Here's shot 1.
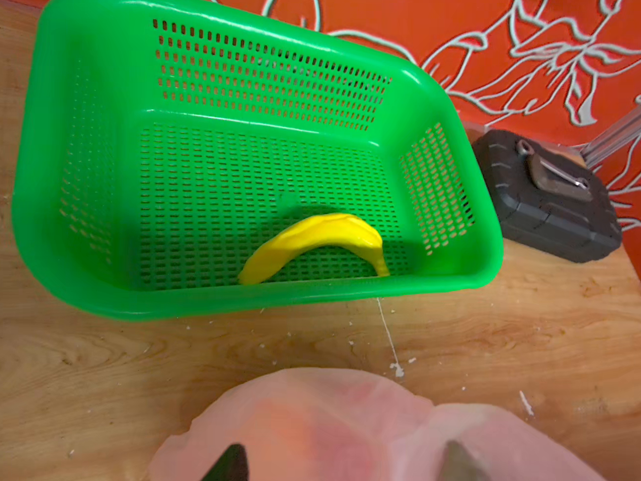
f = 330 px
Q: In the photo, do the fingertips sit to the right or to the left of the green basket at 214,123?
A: right
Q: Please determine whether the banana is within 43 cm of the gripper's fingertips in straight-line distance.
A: yes
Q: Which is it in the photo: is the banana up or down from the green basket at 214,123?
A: down
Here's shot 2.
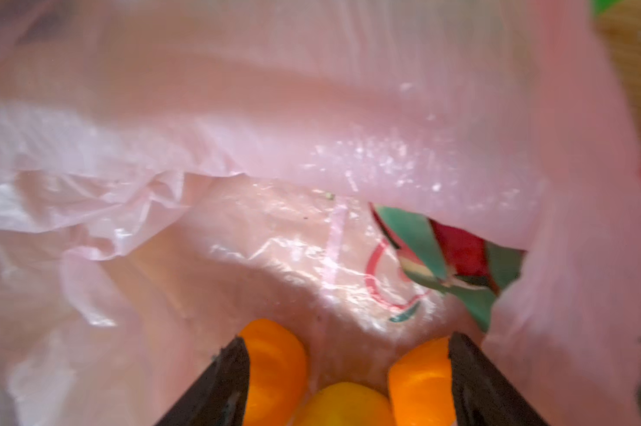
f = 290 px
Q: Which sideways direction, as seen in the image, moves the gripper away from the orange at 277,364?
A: right
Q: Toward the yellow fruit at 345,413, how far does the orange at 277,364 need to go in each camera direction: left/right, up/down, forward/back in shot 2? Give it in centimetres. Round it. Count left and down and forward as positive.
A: -4, +2, -1
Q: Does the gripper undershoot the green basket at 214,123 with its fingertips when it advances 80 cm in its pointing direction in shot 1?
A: no
